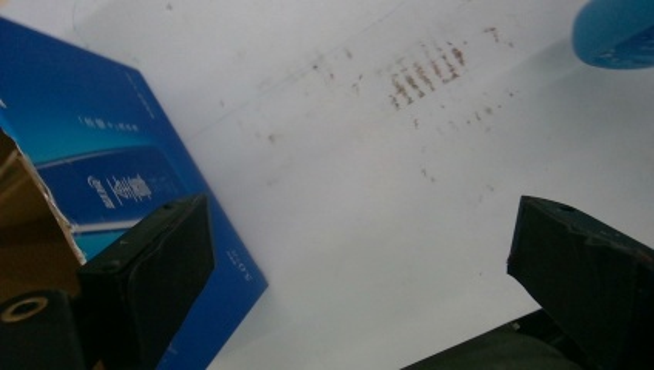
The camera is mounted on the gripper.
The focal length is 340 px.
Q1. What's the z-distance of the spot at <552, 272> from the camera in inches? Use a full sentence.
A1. The camera is separated from the spot at <552, 272> by 3.2 in.

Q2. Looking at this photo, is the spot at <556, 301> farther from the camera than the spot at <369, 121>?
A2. nope

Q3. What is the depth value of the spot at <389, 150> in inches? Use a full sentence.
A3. The spot at <389, 150> appears at a camera distance of 12.0 in.

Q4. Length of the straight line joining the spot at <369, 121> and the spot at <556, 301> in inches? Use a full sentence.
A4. The spot at <369, 121> and the spot at <556, 301> are 9.5 in apart.

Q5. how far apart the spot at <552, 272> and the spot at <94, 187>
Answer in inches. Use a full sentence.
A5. Measured point to point, the spot at <552, 272> and the spot at <94, 187> are 8.9 in apart.

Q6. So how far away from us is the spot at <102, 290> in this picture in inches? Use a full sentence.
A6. The depth at the spot at <102, 290> is 2.4 in.

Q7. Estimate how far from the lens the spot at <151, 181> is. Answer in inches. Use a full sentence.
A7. Measured from the camera, the spot at <151, 181> is 9.8 in away.

